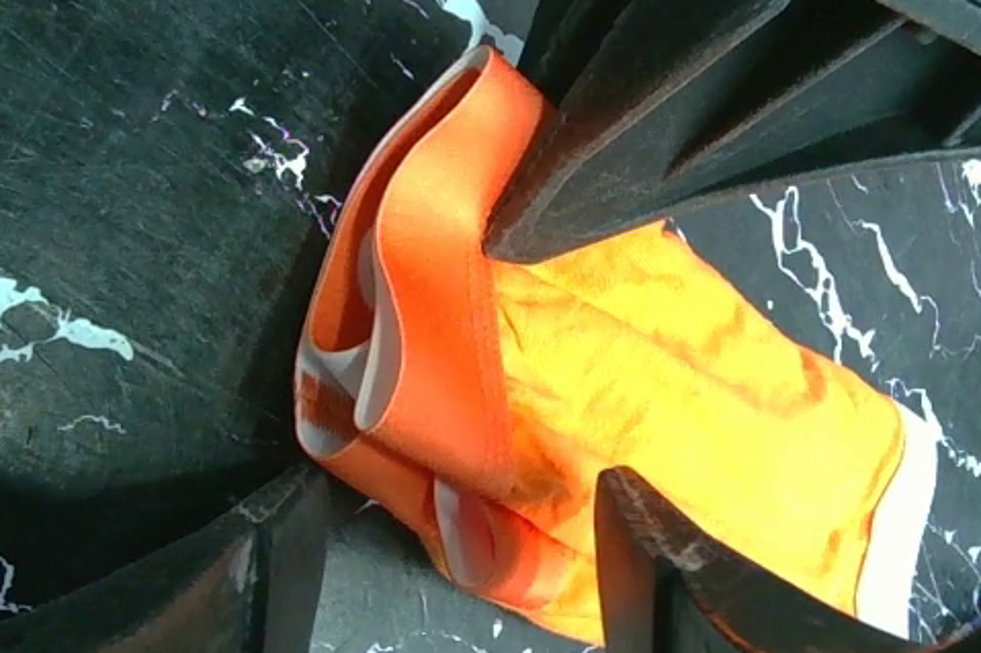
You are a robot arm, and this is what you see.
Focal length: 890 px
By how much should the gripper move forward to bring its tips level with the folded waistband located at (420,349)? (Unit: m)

about 0.008 metres

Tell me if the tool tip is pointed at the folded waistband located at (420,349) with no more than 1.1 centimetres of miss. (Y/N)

N

